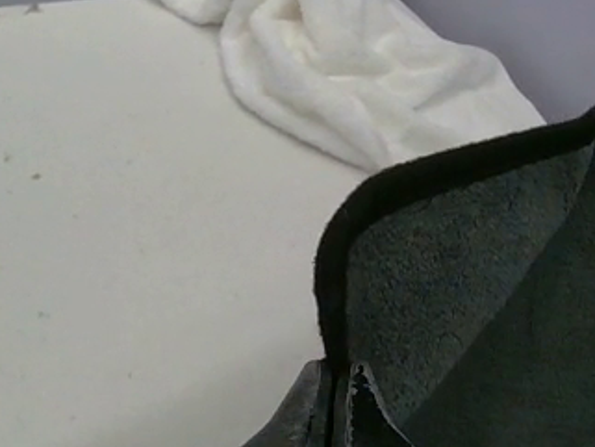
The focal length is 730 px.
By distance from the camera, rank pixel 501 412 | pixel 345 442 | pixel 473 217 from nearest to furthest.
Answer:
pixel 345 442 → pixel 473 217 → pixel 501 412

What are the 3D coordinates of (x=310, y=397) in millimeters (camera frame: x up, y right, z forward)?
(-29, 2, 118)

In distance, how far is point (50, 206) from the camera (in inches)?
21.54

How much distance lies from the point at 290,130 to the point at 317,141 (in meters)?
0.03

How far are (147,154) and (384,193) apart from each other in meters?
0.48

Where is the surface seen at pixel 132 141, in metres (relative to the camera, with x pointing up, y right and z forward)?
(0.067, -0.134, 0.616)

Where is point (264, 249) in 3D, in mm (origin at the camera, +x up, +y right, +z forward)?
(-21, -25, 574)

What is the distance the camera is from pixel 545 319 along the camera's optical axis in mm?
238

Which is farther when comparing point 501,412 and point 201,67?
point 201,67

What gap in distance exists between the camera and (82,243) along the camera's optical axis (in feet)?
1.74

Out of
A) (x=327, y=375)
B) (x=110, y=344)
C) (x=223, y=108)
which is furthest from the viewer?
(x=223, y=108)

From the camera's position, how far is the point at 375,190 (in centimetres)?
15.3

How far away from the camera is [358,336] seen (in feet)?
0.50

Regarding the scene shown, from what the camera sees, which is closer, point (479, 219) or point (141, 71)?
point (479, 219)

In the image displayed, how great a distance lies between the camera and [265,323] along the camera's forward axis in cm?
52.6

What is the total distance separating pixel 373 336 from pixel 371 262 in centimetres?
1.7

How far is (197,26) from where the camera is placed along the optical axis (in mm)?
753

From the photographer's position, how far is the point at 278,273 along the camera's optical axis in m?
0.56

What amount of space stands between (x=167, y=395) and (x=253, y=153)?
25.2 centimetres

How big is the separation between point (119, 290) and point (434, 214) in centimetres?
38.4

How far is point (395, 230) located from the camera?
0.514 ft

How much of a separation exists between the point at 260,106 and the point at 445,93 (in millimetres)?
222
